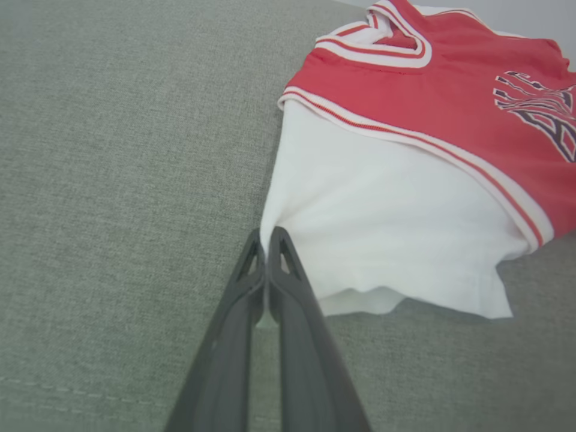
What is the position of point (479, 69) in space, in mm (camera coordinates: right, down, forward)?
(174, -133, 277)

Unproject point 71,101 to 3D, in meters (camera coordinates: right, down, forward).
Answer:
(-0.119, -0.064, 0.150)

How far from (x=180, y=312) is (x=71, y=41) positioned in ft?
0.659

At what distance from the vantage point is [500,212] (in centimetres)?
15.6

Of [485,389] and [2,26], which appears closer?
[485,389]

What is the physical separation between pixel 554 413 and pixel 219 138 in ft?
0.661

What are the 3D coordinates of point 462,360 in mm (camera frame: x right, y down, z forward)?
(75, 62, 126)

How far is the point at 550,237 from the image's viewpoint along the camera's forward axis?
15.7cm

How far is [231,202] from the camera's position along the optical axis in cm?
14.0

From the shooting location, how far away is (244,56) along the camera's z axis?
207 mm

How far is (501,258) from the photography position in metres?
0.153

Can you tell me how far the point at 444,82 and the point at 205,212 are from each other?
220 mm

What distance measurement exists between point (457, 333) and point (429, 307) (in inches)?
0.59

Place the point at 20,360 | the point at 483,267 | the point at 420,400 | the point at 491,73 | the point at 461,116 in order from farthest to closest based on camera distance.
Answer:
1. the point at 491,73
2. the point at 461,116
3. the point at 483,267
4. the point at 420,400
5. the point at 20,360

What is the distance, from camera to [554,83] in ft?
0.966

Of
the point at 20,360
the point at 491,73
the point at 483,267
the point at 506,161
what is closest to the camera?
the point at 20,360

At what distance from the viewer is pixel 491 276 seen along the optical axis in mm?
149

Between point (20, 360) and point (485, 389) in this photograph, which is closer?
point (20, 360)

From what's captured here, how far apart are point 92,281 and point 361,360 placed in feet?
0.370

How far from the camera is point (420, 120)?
0.629 feet

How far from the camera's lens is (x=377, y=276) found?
133mm

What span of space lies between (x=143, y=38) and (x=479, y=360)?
0.272 m

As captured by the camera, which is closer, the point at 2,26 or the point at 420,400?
the point at 420,400
